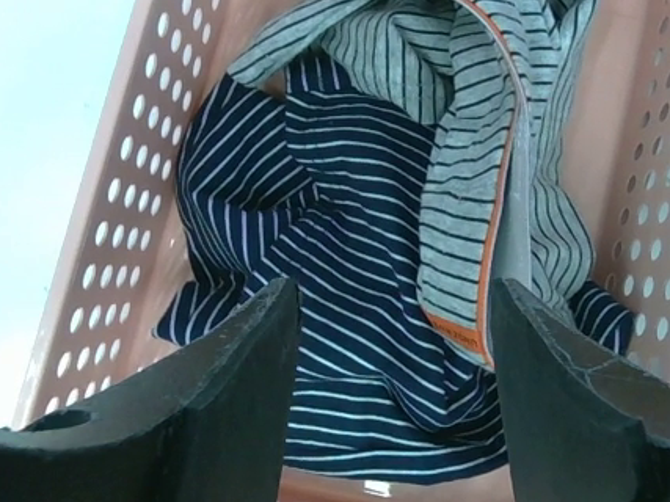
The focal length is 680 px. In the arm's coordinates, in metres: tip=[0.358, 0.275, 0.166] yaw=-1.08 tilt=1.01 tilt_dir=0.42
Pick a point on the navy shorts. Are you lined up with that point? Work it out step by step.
Navy shorts: at (333, 231)
Where the gripper would land, going straight down: (364, 294)
Error right in the image: about -0.011 m
Error up in the image: about 0.024 m
Image right, in the arm's axes = (cos(yaw), sin(yaw)) = (cos(-1.08), sin(-1.08)) = (0.471, -0.882)
Image up, in the arm's axes = (-sin(yaw), cos(yaw)) = (0.882, 0.471)
Move = error right * image right + error up * image up = -0.011 * (0.471, -0.882) + 0.024 * (0.882, 0.471) = (0.016, 0.021) m
Target = tip + move = (0.358, 0.275) + (0.016, 0.021) = (0.374, 0.296) m
Length of the move = sqrt(0.016^2 + 0.021^2) = 0.026 m
Lined up (within 0.02 m)? 0.026 >= 0.02, so no
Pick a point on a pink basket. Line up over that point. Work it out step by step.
Pink basket: at (664, 149)
Where the gripper would land, going straight down: (364, 294)
Error right in the image: about 0.123 m
Error up in the image: about 0.059 m
Image right, in the arm's axes = (cos(yaw), sin(yaw)) = (cos(-1.08), sin(-1.08)) = (0.471, -0.882)
Image up, in the arm's axes = (-sin(yaw), cos(yaw)) = (0.882, 0.471)
Move = error right * image right + error up * image up = 0.123 * (0.471, -0.882) + 0.059 * (0.882, 0.471) = (0.110, -0.081) m
Target = tip + move = (0.358, 0.275) + (0.110, -0.081) = (0.468, 0.194) m
Length of the move = sqrt(0.110^2 + (-0.081)^2) = 0.137 m
Already lined up (within 0.02 m)? 0.137 >= 0.02, so no
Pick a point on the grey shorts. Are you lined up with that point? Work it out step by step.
Grey shorts: at (444, 27)
Where the gripper would land, going straight down: (364, 294)
Error right in the image: about 0.029 m
Error up in the image: about 0.099 m
Image right, in the arm's axes = (cos(yaw), sin(yaw)) = (cos(-1.08), sin(-1.08)) = (0.471, -0.882)
Image up, in the arm's axes = (-sin(yaw), cos(yaw)) = (0.882, 0.471)
Move = error right * image right + error up * image up = 0.029 * (0.471, -0.882) + 0.099 * (0.882, 0.471) = (0.101, 0.021) m
Target = tip + move = (0.358, 0.275) + (0.101, 0.021) = (0.459, 0.296) m
Length of the move = sqrt(0.101^2 + 0.021^2) = 0.103 m
Lined up (within 0.02 m)? 0.103 >= 0.02, so no
